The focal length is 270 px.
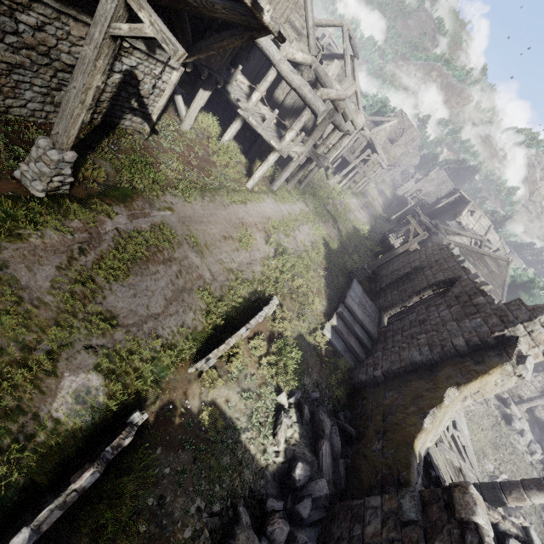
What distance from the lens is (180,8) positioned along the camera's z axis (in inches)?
245

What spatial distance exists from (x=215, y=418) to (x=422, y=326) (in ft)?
29.5

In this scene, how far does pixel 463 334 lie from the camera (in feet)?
28.5

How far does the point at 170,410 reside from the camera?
589 cm

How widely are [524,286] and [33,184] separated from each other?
43635 mm

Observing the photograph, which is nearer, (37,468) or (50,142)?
(37,468)

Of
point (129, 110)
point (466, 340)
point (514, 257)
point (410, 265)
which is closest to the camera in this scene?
point (466, 340)

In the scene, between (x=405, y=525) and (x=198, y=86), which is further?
(x=198, y=86)

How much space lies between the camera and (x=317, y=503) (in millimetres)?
6578

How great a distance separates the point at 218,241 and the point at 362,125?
886 inches

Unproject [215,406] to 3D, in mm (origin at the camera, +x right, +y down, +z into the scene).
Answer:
(-1370, 3266, 6594)

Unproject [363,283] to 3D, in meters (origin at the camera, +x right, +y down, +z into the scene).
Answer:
(5.97, 0.75, 17.78)

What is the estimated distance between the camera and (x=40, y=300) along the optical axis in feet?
17.0

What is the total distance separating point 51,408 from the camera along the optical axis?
4.53 meters

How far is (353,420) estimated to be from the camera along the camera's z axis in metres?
9.05

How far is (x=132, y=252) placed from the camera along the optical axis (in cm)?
695

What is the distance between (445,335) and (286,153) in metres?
9.72

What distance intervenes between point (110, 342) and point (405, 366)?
893cm

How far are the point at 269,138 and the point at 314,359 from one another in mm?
9755

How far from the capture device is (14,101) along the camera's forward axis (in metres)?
6.67

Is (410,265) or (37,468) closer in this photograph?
(37,468)

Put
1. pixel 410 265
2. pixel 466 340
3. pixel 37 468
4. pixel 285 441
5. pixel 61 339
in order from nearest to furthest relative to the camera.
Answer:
1. pixel 37 468
2. pixel 61 339
3. pixel 285 441
4. pixel 466 340
5. pixel 410 265

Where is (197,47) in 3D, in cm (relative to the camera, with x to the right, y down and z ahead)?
(-226, -684, 827)
